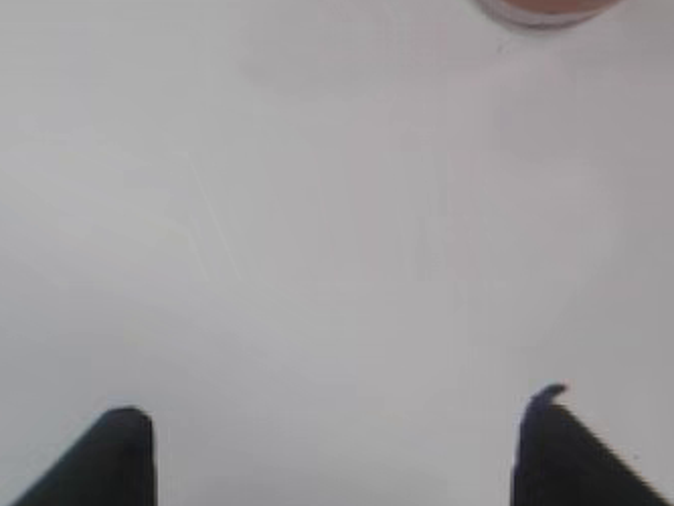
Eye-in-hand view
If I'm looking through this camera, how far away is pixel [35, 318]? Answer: Estimated at 11.8 in.
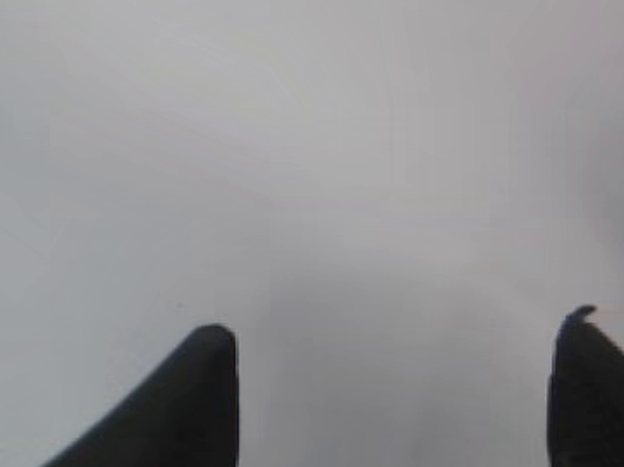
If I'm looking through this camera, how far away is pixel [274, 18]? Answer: Estimated at 11.7 in.
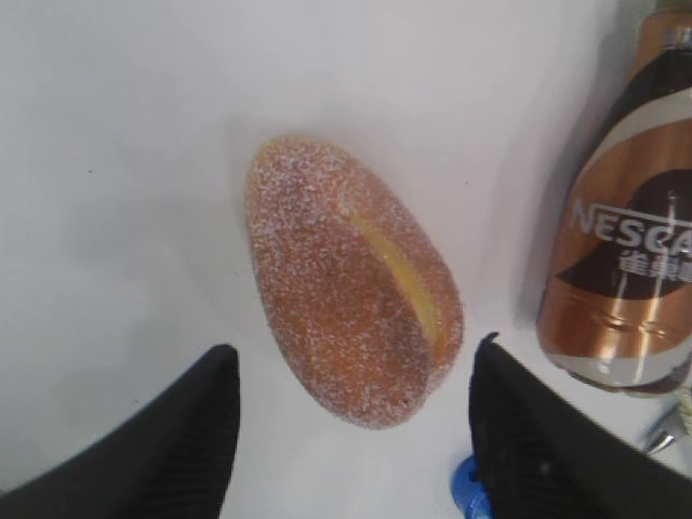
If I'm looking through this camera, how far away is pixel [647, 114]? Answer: Estimated at 7.3 in.
